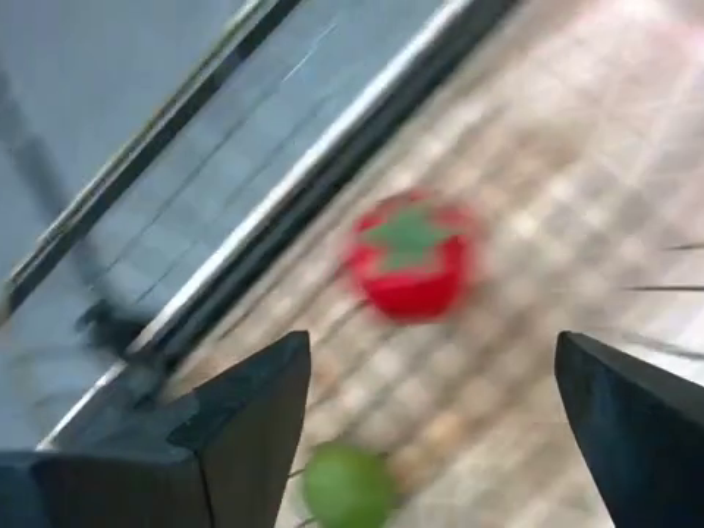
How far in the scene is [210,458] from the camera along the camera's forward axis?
2.47 inches

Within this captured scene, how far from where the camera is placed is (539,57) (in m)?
0.275

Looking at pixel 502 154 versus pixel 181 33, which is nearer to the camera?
pixel 502 154

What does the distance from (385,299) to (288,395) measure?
0.447ft

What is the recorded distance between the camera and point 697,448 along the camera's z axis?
0.059m

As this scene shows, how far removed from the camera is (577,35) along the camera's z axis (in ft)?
0.881

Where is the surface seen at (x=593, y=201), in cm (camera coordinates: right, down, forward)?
(13.1, -3.4, 24.8)

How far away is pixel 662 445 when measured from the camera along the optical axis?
6.6cm

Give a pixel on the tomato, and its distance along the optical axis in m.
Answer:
[412,260], 0.217 m

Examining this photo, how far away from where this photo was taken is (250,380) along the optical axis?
0.081 metres

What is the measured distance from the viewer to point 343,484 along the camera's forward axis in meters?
0.233

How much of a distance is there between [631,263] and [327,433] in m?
0.194

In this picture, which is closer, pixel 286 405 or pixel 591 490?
pixel 286 405

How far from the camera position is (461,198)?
278mm

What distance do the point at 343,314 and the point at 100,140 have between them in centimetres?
170.6

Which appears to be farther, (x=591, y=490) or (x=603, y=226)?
(x=603, y=226)

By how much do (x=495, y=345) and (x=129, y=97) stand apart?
1764mm

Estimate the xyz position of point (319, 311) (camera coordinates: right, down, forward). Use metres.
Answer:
(-0.020, 0.030, 0.301)
